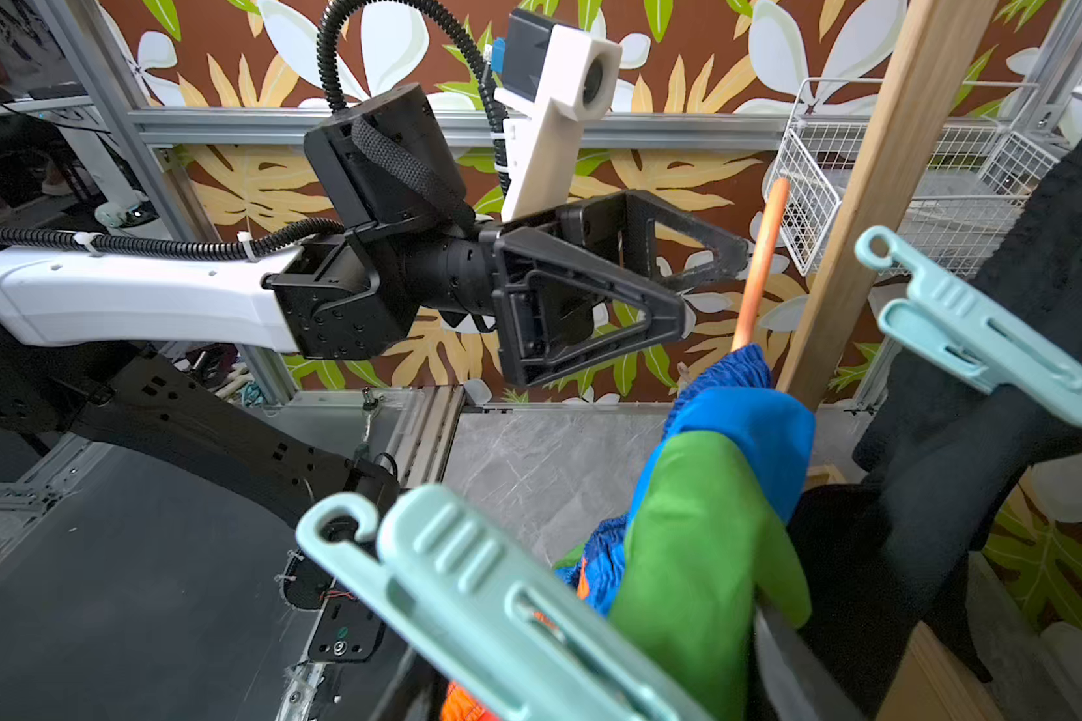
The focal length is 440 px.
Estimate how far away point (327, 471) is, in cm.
44.0
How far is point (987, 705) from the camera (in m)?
0.41
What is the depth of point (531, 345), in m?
0.20
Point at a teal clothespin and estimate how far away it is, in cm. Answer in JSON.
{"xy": [946, 322], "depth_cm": 13.1}
